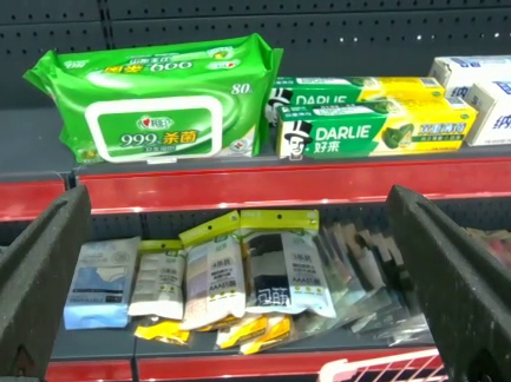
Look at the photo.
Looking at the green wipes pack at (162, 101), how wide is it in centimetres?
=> around 10.1 cm
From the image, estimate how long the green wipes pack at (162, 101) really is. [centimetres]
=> around 18.0 cm
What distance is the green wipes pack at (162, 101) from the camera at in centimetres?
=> around 32.3 cm
